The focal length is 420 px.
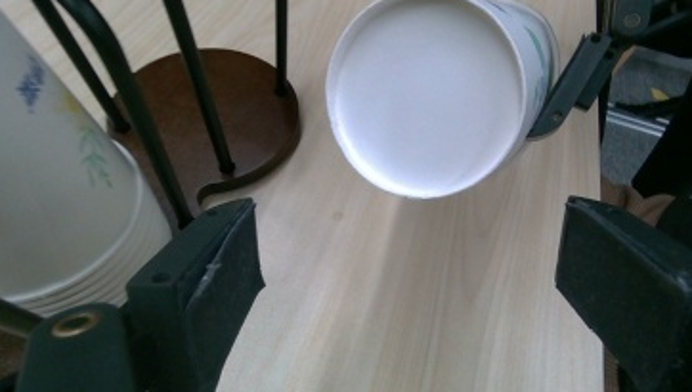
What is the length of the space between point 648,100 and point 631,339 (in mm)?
1567

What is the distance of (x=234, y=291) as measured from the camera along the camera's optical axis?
0.084 meters

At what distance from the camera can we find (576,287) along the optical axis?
0.086 meters

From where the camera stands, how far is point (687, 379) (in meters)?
0.061

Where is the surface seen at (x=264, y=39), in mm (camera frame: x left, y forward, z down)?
(58, 303, -113)

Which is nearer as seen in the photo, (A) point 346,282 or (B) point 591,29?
(A) point 346,282

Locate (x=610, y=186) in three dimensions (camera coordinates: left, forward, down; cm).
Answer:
(-22.2, 33.5, -0.8)

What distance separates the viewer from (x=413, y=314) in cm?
20.3

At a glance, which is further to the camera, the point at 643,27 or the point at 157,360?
the point at 643,27

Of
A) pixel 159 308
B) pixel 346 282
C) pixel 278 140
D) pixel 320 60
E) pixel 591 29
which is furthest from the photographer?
pixel 591 29

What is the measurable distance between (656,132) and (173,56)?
1400 mm

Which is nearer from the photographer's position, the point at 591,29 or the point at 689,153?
the point at 591,29

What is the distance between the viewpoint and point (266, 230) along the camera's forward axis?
22.1cm

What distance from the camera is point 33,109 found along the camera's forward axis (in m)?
0.111

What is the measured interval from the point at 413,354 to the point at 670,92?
1593 mm

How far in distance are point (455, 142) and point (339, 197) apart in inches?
5.33

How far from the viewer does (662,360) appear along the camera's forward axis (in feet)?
0.203

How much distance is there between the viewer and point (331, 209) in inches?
9.12

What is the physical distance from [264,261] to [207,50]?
150mm

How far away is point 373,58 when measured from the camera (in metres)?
0.110

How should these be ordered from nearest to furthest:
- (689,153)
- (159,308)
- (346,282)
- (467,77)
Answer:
(159,308), (467,77), (346,282), (689,153)

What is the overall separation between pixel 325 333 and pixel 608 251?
14.4cm

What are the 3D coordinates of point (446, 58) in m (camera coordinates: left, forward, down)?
(-0.025, 0.102, -0.034)
